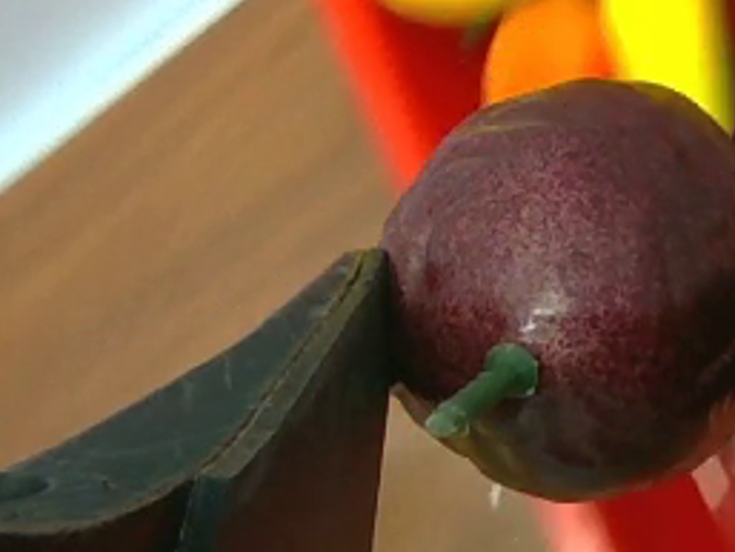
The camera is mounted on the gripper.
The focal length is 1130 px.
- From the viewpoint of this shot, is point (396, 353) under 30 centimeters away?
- Yes
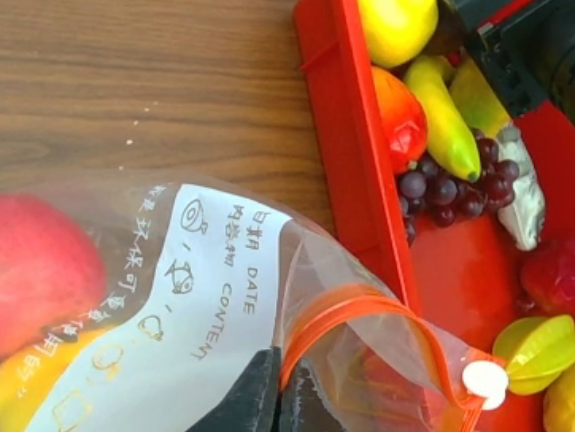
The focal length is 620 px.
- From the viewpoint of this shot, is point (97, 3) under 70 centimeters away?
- Yes
